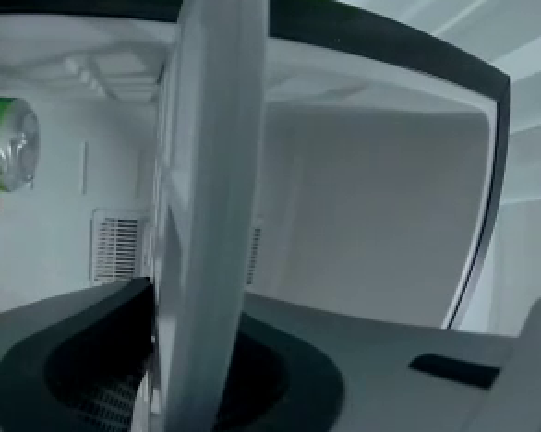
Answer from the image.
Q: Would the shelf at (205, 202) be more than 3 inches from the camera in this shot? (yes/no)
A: No.
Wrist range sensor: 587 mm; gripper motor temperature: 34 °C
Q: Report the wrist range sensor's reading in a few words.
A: 587 mm
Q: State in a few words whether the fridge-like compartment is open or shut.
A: It is open.
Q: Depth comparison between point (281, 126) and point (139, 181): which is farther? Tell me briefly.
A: Point (281, 126), I'd say.
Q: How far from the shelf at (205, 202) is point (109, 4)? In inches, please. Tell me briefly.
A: Looks like 2.7 inches.
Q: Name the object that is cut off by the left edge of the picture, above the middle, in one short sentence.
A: It is a drink can lying on its side in the image.
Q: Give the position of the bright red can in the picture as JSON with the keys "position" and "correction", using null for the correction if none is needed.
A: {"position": "left edge, above the middle", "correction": "The can is green and silver, not bright red."}
